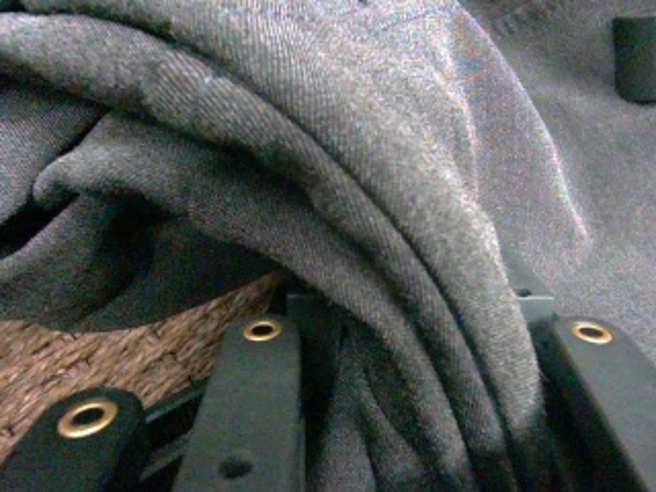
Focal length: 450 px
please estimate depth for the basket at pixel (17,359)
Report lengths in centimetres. Around 16.0 centimetres.
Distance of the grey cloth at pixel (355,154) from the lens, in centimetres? I'd say 5.9 centimetres.
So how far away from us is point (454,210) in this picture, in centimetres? Around 6.2 centimetres.
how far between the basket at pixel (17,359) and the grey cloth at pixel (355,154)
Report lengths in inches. About 6.2 inches apart.
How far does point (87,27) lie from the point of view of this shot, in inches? 2.5 inches or so.
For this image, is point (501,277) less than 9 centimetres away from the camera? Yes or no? yes
